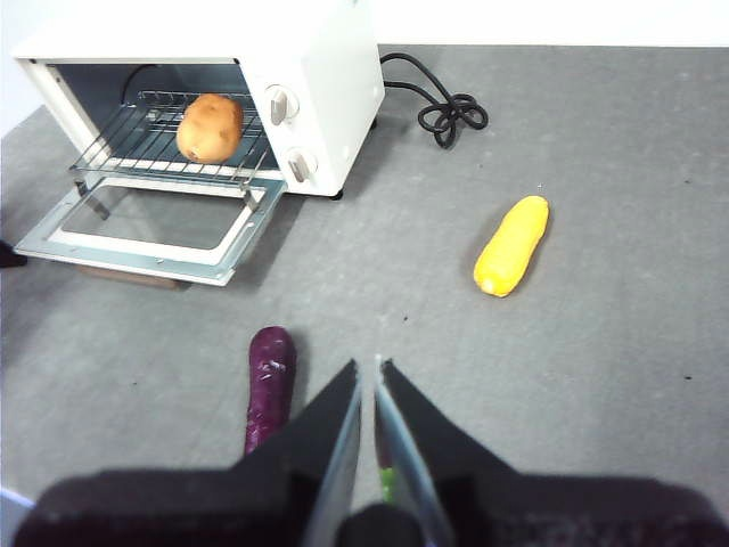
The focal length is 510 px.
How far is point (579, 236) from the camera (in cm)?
54.2
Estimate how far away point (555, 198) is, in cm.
58.0
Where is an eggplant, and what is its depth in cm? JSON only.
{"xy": [271, 352], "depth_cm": 46.3}
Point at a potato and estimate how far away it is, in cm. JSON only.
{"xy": [209, 131], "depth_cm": 54.7}
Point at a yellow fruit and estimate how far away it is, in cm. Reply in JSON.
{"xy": [502, 262], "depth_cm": 48.8}
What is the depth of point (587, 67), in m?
0.725
